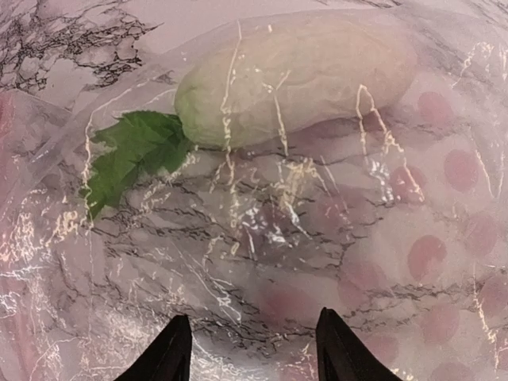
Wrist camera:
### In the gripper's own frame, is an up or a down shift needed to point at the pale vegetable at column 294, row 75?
up

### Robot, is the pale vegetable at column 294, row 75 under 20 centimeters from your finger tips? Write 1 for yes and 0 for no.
1

